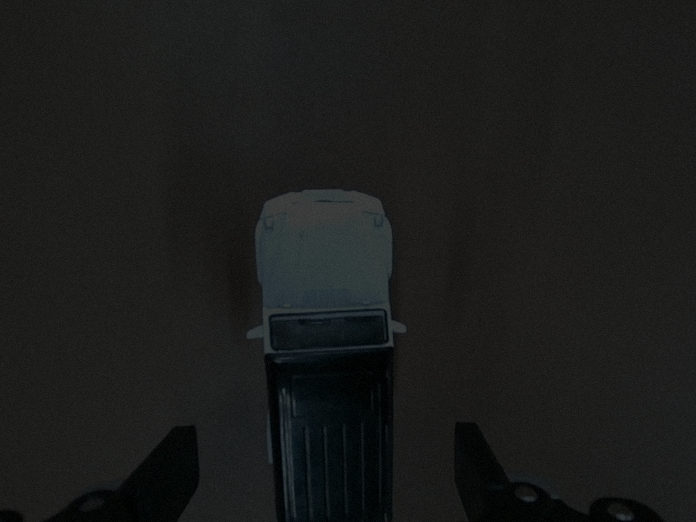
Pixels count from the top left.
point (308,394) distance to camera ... 6 inches
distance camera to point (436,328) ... 8 inches
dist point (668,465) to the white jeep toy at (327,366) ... 8 inches
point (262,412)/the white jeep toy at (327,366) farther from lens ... Point (262,412)
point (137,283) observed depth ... 7 inches
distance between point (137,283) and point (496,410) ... 7 inches
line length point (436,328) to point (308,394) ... 3 inches
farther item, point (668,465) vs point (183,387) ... Point (668,465)
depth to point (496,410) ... 8 inches
